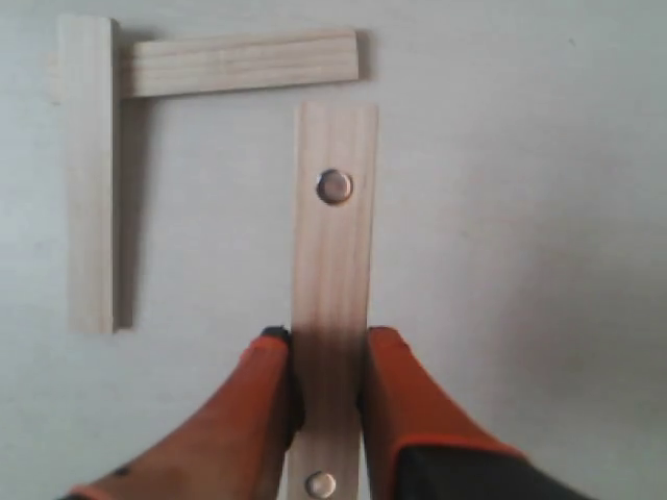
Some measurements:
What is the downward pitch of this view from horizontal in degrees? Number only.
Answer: 83
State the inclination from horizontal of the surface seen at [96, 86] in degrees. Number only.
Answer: 6
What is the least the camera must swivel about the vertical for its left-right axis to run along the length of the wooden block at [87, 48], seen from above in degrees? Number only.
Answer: 86
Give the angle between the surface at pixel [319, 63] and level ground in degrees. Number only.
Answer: 12
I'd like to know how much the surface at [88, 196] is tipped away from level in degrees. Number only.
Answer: 51
